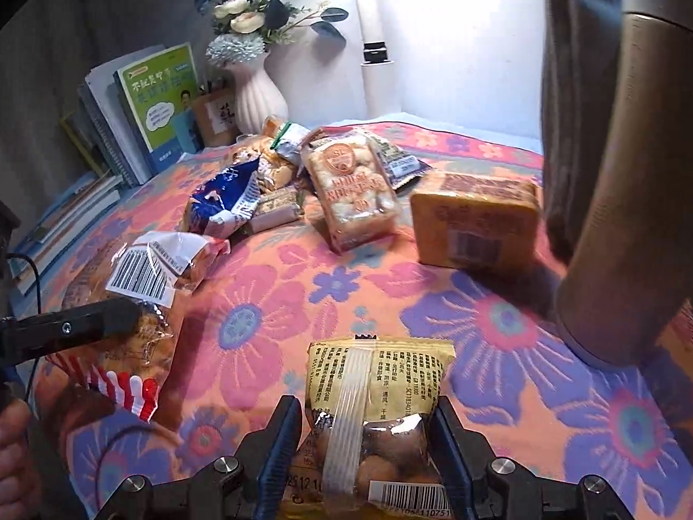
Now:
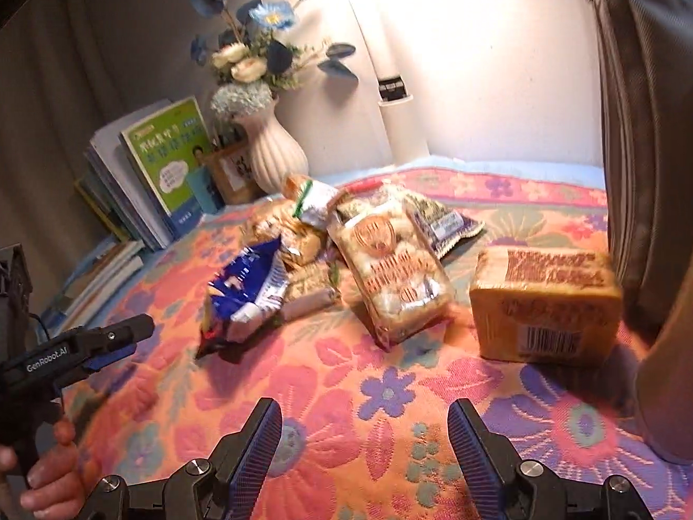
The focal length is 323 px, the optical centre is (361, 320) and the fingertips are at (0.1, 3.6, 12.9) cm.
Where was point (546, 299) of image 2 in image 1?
[472, 206]
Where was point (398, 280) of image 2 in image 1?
[354, 194]
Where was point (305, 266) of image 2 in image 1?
[275, 190]
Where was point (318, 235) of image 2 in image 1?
[290, 167]
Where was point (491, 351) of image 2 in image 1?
[427, 257]
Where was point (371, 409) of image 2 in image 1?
[321, 296]
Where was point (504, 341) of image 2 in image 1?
[438, 247]
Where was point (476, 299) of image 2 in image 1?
[414, 205]
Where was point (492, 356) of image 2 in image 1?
[428, 262]
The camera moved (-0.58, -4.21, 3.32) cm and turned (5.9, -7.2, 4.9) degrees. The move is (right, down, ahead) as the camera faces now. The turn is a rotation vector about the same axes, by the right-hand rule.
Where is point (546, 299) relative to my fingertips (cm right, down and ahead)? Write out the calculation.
Match in image 1: (472, 206)
Lens distortion: too large to triangulate
Depth ≈ 12.4 cm
Right of the camera ≈ 8.1 cm
Down from the camera ≈ -1.0 cm
Offset = (right, down, depth) - fingertips = (8.1, -1.0, 12.4) - (0.1, 3.6, 12.9) = (8.0, -4.6, -0.5) cm
Would closing now pinch that exact spot? no
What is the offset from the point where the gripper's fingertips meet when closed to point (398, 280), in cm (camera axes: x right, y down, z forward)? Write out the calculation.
Match in image 1: (354, 194)
Lens distortion: too large to triangulate
Depth ≈ 18.3 cm
Right of the camera = (x - centre x) · depth / focal length = (398 - 361) · 18.3 / 323 = 2.1 cm
Down from the camera = (y - centre y) · depth / focal length = (280 - 320) · 18.3 / 323 = -2.3 cm
Offset = (right, down, depth) - fingertips = (2.1, -2.3, 18.3) - (0.1, 3.6, 12.9) = (2.0, -5.9, 5.4) cm
Would closing now pinch that exact spot? no
